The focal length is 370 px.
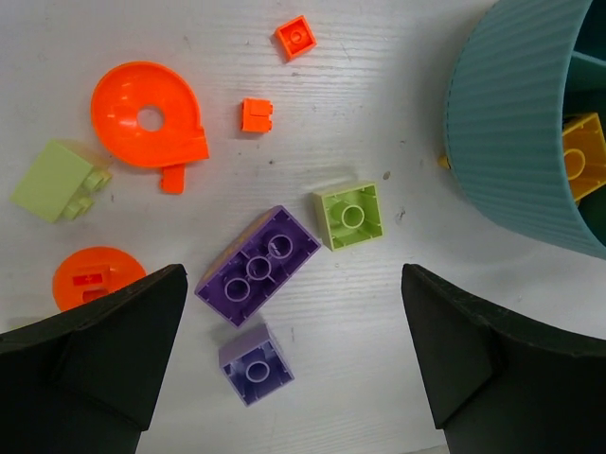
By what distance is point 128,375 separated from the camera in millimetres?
104

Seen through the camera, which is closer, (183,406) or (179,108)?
(179,108)

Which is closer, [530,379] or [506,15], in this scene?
[530,379]

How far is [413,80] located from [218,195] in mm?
131

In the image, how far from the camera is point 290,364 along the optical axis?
235mm

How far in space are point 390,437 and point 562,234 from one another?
0.19m

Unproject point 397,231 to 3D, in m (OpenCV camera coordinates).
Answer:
(0.058, -0.001, 0.234)

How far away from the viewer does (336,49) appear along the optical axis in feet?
0.66

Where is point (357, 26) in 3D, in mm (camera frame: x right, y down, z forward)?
(28, -113, 203)

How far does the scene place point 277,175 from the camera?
0.21m

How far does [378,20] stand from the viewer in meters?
0.20

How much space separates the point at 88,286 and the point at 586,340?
0.19m

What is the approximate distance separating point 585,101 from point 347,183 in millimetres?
117

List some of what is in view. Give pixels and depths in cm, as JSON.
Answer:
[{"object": "orange disc", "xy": [95, 277], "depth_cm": 18.0}, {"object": "small purple brick", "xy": [254, 364], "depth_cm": 21.1}, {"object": "long purple brick", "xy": [258, 265], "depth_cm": 20.1}, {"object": "lime square brick", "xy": [348, 215], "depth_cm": 20.7}, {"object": "dish wall", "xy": [517, 123], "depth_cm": 15.1}]

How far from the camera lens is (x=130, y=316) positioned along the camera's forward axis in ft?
0.34

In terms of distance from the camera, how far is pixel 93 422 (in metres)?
0.09

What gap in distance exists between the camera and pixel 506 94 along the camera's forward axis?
0.15 metres
